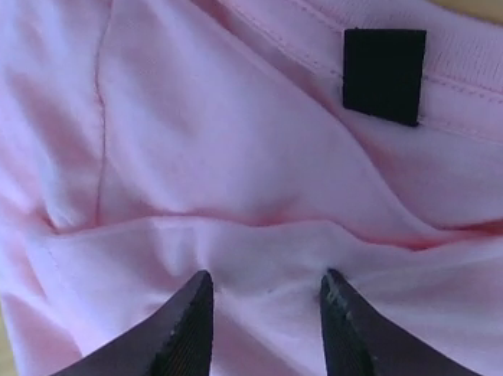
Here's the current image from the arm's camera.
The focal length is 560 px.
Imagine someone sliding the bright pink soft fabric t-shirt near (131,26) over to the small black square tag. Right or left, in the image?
right
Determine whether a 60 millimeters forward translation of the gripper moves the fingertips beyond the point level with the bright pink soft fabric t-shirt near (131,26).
yep
